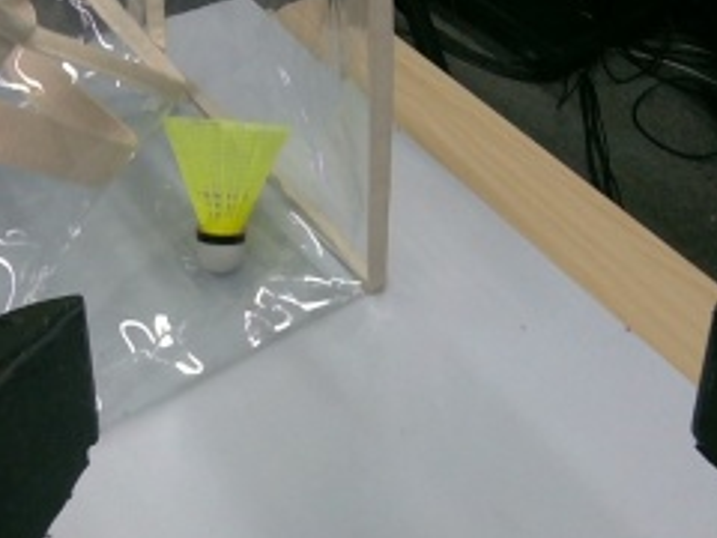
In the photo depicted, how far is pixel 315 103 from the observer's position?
1.501ft

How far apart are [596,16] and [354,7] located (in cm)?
153.2

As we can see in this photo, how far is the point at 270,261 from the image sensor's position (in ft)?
1.192

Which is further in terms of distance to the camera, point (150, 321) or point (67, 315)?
point (150, 321)

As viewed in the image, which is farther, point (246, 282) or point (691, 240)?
point (691, 240)

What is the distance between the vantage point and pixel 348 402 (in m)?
0.314

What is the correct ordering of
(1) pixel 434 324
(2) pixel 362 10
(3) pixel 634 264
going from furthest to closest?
(3) pixel 634 264 → (1) pixel 434 324 → (2) pixel 362 10

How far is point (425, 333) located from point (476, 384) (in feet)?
0.123

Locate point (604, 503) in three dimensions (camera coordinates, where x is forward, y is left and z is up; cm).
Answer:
(29.5, -11.2, -10.7)

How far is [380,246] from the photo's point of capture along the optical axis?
1.099 ft

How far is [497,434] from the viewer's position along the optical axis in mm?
311

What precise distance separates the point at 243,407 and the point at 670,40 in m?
1.852

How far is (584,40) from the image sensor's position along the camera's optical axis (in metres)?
1.579

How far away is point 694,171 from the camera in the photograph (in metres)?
1.452

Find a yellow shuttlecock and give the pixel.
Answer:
(222, 195)

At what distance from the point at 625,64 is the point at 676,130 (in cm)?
25.9

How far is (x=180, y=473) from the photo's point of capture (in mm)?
283

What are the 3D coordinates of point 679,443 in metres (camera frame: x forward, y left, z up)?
(0.318, -0.156, -0.085)
